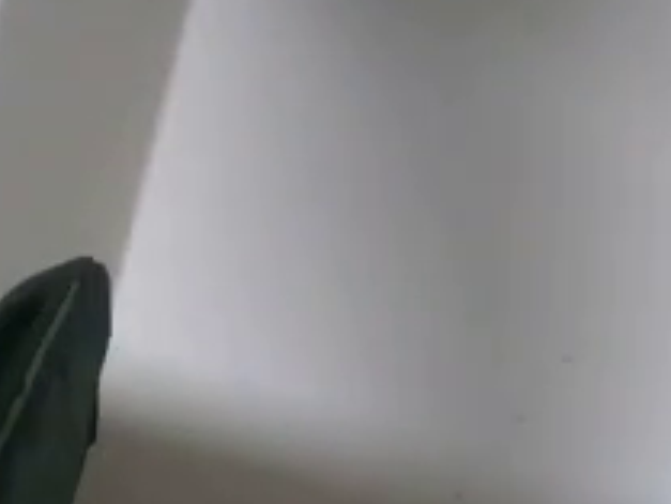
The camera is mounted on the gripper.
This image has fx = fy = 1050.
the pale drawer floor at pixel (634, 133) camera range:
14 inches
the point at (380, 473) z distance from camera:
15 inches
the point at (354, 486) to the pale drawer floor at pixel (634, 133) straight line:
6 inches
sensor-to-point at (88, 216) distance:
14 inches
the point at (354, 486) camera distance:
15 inches
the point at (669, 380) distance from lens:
14 inches
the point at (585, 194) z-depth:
15 inches
